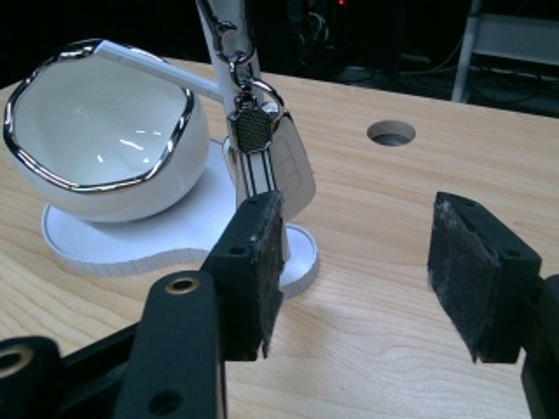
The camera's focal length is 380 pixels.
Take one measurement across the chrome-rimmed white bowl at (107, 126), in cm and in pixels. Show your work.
Real span ≈ 13.5 cm
Edge pixels: (16, 90), (191, 187)
Apparent span = √((191 - 16)² + (187 - 90)²) = 200 px
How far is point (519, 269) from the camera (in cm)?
7.3
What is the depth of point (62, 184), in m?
0.239
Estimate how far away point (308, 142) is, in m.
0.387
